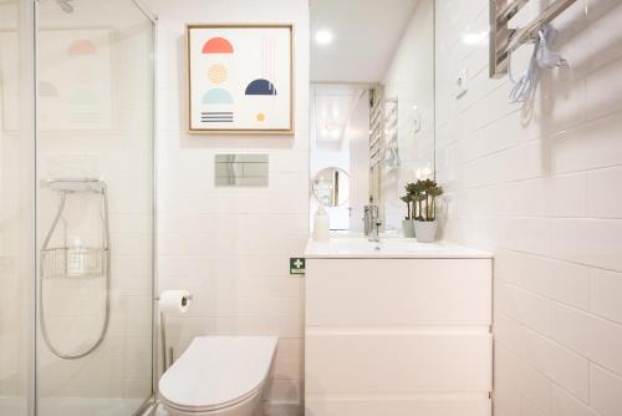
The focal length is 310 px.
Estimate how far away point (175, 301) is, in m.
1.48
